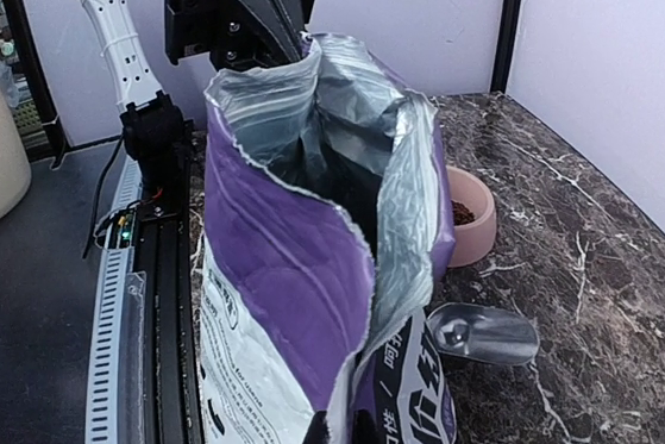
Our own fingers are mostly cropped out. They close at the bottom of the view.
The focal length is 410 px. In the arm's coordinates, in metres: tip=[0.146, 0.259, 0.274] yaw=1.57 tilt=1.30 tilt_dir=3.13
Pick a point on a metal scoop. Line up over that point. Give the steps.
Metal scoop: at (488, 335)
Going straight down, the gripper lands at: (342, 427)
Error right in the picture ≈ 0.146 m
Error up in the picture ≈ 0.168 m
Picture right, in the arm's axes = (cos(yaw), sin(yaw)) = (cos(1.57), sin(1.57)) = (0.001, 1.000)
Picture up, in the arm's axes = (-sin(yaw), cos(yaw)) = (-1.000, 0.001)
Move = error right * picture right + error up * picture up = 0.146 * (0.001, 1.000) + 0.168 * (-1.000, 0.001) = (-0.168, 0.146) m
Goal = tip + move = (0.146, 0.259) + (-0.168, 0.146) = (-0.022, 0.405) m
Length of the move = sqrt((-0.168)^2 + 0.146^2) = 0.223 m
Already lined up (within 0.02 m)? 0.223 >= 0.02, so no
